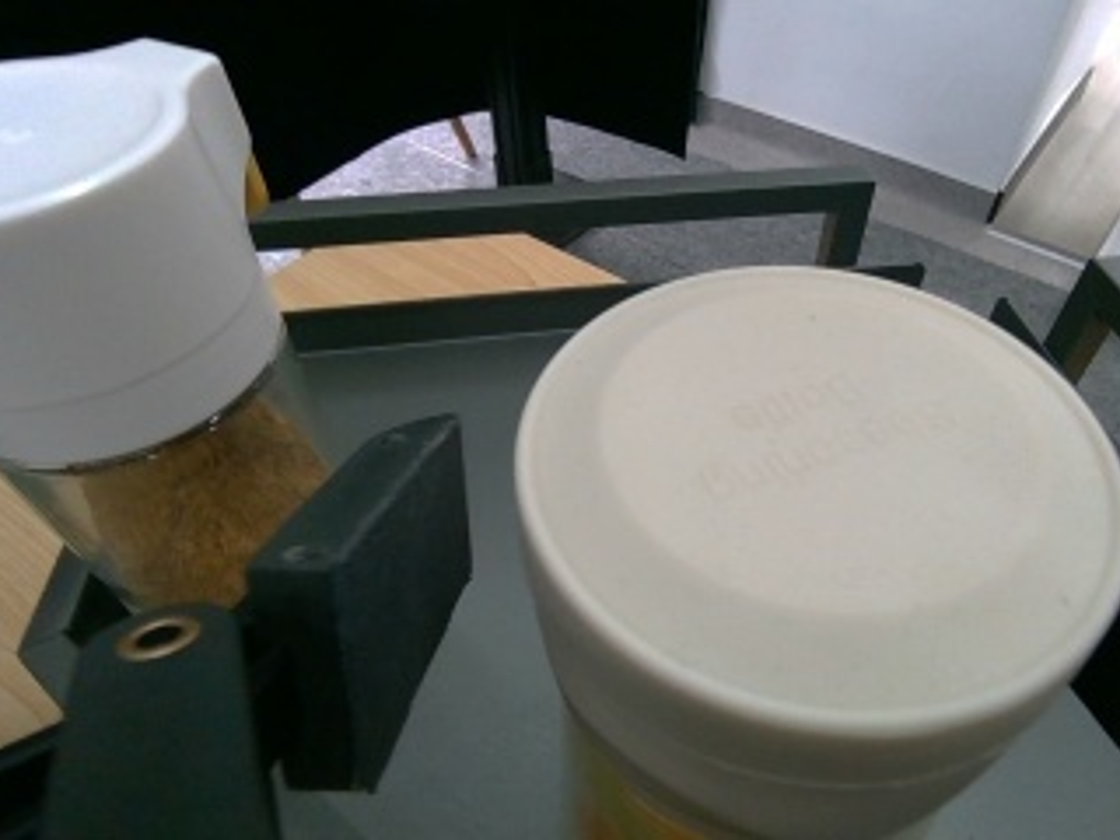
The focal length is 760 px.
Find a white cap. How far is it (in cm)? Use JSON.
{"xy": [85, 246], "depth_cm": 11.2}
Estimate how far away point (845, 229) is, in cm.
26.7
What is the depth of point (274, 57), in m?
1.080
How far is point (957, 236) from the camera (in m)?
1.773
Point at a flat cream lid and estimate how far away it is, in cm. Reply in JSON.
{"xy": [820, 509], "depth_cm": 5.7}
